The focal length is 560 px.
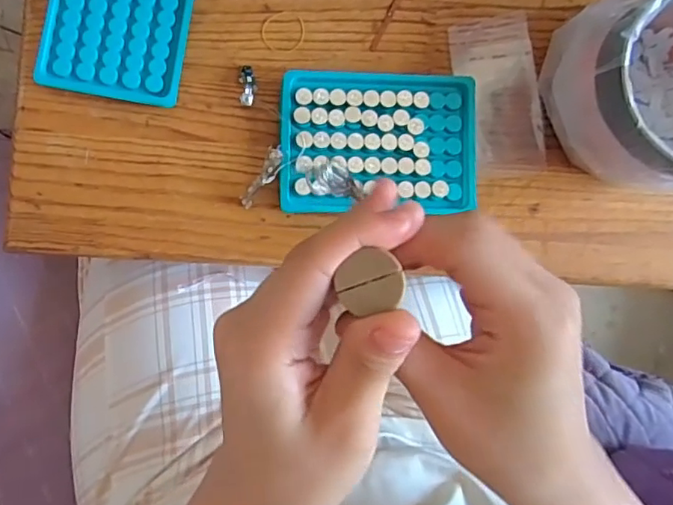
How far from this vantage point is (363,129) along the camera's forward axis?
374 millimetres

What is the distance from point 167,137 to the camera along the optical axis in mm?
365

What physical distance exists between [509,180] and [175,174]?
23.9 centimetres

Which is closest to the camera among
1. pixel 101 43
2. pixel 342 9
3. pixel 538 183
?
pixel 101 43

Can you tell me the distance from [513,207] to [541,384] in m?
0.234

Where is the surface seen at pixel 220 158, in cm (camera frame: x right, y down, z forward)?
(-8.2, -6.6, 37.4)

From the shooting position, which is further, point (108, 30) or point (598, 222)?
point (598, 222)

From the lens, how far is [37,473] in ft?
1.467

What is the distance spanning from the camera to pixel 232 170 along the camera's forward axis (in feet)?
1.233

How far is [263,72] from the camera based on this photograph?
0.375 m

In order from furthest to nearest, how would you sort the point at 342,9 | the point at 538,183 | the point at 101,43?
the point at 538,183, the point at 342,9, the point at 101,43

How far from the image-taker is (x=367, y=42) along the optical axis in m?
0.391

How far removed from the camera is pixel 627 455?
52.0cm

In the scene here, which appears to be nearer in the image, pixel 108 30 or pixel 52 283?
pixel 108 30

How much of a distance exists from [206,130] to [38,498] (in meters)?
0.331

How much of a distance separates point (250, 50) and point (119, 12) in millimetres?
93

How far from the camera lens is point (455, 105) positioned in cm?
39.1

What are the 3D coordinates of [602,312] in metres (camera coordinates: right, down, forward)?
(0.440, 0.091, 1.042)

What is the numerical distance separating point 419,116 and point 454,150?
34 mm

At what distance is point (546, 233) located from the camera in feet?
1.391

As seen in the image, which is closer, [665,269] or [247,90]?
[247,90]

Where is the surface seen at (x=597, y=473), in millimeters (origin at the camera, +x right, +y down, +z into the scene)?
(93, 78, 231)

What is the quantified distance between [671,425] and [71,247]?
55.4 cm
